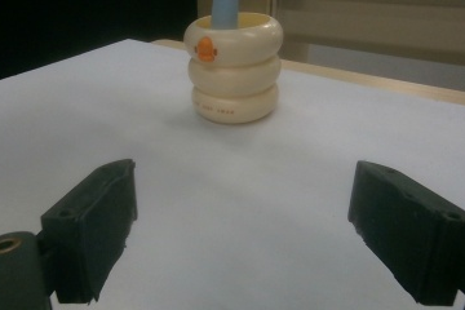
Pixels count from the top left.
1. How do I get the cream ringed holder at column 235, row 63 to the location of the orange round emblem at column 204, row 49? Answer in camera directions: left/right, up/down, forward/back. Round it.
3 cm left, 1 cm up and 1 cm back
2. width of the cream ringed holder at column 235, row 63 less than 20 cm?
yes
